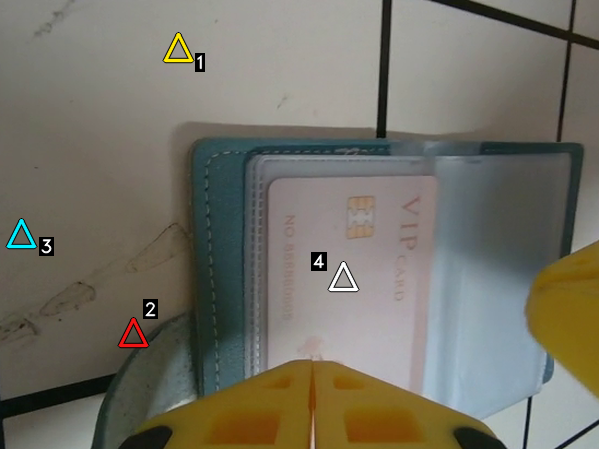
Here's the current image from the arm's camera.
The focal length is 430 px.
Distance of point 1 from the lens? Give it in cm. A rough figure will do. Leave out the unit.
9
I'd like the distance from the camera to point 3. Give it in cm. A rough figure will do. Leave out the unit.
8
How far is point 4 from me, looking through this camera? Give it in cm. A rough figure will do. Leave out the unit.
12
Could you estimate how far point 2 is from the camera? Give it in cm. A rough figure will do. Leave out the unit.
10
